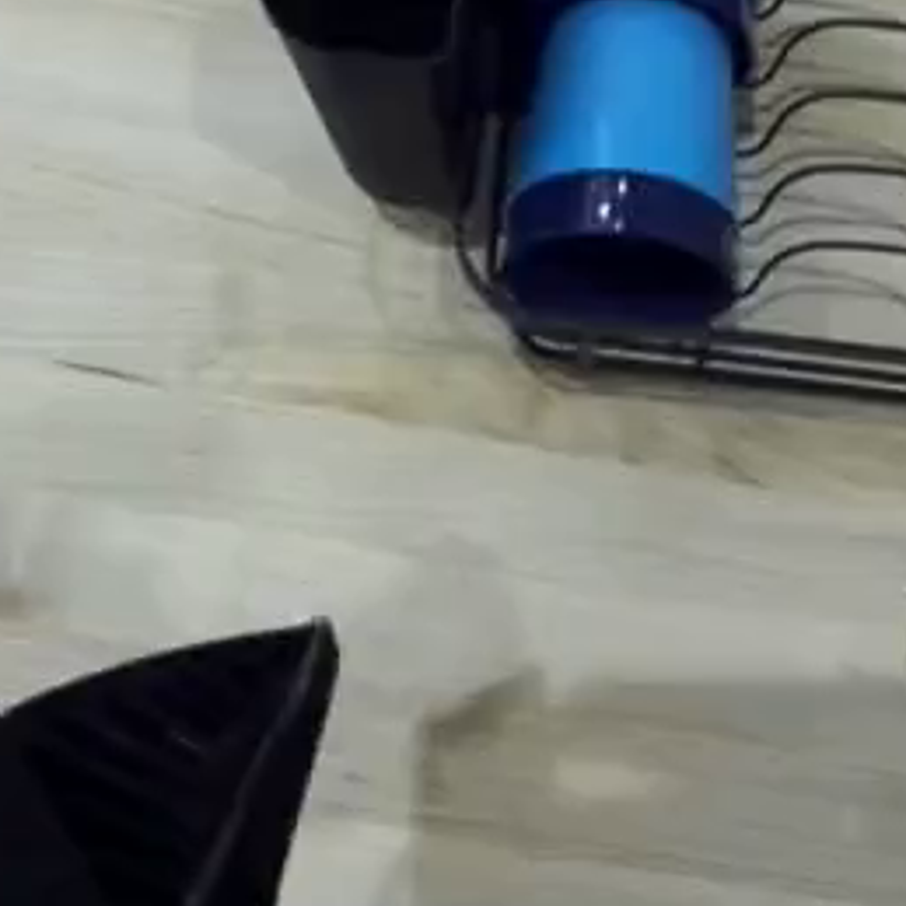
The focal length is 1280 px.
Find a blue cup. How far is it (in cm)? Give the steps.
Position in the image: (627, 194)
Edge pixels: (515, 150), (731, 163)
Span in the image = sqrt((731 - 515)^2 + (163 - 150)^2) = 216 px
True span ≈ 6.6 cm
Depth = focal length * true span / span in the image = 1280 * 6.6 / 216 = 39.1 cm
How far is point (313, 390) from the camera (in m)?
0.452
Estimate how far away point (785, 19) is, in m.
0.494
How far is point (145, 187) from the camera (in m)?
0.461
